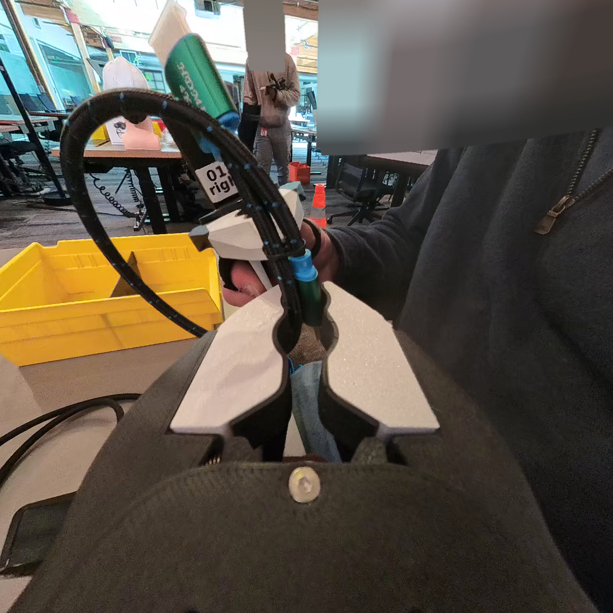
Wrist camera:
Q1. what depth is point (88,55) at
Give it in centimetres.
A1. About 483.3 centimetres.

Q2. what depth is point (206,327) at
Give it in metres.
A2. About 0.419 metres.

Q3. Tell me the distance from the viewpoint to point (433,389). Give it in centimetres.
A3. About 7.2 centimetres.

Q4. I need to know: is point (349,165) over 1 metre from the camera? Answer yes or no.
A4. Yes.

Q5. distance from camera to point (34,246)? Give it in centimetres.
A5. About 43.9 centimetres.

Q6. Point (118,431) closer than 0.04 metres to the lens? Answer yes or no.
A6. No.

